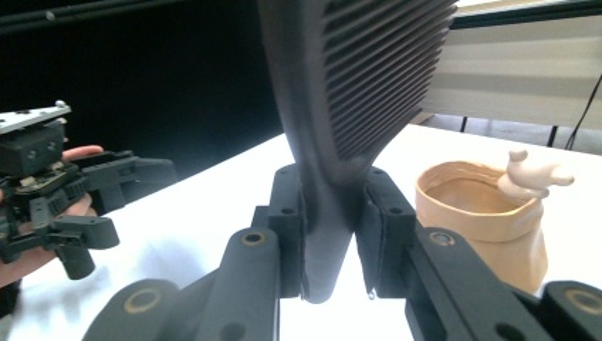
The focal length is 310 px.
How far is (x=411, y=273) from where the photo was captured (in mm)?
70

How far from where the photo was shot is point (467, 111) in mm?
1499

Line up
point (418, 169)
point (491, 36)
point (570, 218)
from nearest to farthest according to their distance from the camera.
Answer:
point (570, 218) < point (418, 169) < point (491, 36)

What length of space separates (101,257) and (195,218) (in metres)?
0.119

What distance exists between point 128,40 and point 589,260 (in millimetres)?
1260

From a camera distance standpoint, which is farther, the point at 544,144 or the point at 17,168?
the point at 544,144

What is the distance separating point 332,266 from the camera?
106mm

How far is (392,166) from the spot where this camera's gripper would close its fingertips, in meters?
0.314

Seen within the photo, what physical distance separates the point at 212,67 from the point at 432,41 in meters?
1.297

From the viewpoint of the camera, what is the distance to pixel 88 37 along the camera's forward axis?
98.2 cm

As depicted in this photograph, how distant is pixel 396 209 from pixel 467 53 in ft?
5.184

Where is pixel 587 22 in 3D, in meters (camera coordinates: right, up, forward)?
(0.958, 0.494, 1.029)

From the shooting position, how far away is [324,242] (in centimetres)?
9.3

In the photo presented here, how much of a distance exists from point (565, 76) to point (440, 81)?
0.503 m

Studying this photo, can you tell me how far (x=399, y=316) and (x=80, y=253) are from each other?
0.267 meters

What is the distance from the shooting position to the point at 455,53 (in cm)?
141.9

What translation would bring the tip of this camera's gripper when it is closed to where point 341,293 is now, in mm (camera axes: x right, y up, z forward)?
(24, -94, 138)

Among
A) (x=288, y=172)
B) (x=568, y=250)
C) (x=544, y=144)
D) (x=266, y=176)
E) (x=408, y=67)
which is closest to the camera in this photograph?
(x=408, y=67)

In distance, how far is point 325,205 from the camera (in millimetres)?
81

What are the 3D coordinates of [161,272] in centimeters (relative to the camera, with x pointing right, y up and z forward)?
(-14.8, -10.9, 32.7)

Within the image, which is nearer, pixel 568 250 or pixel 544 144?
pixel 568 250

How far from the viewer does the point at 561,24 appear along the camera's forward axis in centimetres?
107.9

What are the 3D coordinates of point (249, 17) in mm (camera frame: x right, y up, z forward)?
(-219, 649, 1312)

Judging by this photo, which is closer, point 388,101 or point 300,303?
point 388,101

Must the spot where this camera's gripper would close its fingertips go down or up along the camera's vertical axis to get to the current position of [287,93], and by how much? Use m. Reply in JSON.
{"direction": "up", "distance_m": 0.020}

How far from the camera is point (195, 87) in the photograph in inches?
47.73

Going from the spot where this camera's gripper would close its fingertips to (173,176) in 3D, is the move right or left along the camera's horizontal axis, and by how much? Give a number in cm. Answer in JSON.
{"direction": "left", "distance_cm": 13.3}
